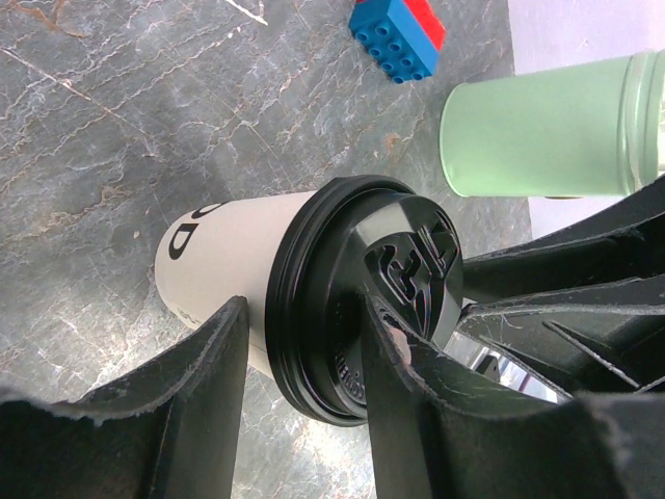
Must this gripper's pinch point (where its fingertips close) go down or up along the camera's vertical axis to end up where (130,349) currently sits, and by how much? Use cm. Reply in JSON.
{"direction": "down", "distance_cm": 2.8}

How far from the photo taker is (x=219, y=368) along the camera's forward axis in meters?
0.094

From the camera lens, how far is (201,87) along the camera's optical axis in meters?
0.223

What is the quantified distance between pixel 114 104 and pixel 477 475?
0.657 feet

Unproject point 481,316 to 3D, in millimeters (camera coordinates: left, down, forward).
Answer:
(-60, 27, 185)

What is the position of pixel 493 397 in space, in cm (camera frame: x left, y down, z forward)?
(-2.5, 2.3, 7.2)

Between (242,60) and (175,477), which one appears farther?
(242,60)

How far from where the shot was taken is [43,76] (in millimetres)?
170

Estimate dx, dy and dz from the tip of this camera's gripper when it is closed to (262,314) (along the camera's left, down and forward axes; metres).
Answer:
(0.012, 0.001, -0.008)

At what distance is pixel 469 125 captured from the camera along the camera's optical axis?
0.387m

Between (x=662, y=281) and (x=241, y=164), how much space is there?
198mm

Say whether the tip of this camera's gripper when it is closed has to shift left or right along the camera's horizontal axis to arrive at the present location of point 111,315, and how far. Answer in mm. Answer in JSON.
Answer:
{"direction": "left", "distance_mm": 91}

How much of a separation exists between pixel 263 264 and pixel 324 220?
0.085 feet

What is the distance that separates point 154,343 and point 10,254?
3.01 inches

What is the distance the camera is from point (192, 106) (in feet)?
0.722

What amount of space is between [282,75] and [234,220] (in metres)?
0.125

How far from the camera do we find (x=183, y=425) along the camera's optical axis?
6.7 centimetres

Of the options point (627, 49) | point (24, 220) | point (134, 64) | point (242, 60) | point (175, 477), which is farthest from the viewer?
point (627, 49)

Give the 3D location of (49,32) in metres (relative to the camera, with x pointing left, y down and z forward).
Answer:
(0.112, -0.086, 0.170)

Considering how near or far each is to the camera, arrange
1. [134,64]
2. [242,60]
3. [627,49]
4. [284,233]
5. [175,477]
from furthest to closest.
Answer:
[627,49] > [242,60] > [134,64] > [284,233] > [175,477]

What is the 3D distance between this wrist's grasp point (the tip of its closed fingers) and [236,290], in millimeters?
24

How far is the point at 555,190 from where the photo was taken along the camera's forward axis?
0.374 meters

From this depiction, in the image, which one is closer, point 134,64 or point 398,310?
point 398,310

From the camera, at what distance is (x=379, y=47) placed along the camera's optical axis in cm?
30.7

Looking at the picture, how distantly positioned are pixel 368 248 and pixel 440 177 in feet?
0.943

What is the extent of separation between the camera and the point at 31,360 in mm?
176

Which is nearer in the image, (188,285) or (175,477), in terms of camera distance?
(175,477)
